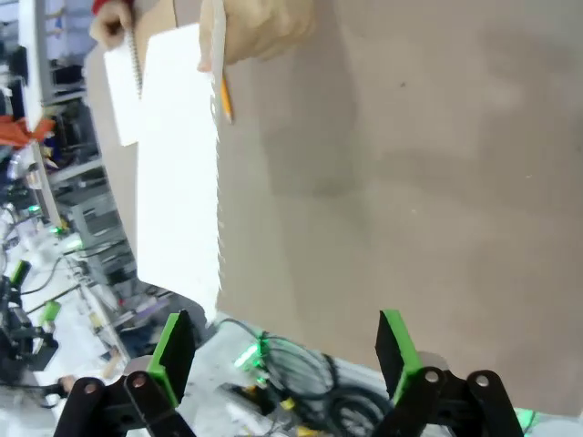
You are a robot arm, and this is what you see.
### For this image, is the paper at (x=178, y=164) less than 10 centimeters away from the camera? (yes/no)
no

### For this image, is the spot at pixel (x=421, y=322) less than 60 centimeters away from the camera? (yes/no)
yes

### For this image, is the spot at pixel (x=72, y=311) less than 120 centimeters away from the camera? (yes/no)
no

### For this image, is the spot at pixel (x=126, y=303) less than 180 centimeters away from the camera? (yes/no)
no

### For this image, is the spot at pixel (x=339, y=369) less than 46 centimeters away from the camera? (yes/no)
no

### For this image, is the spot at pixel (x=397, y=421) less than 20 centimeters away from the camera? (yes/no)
yes

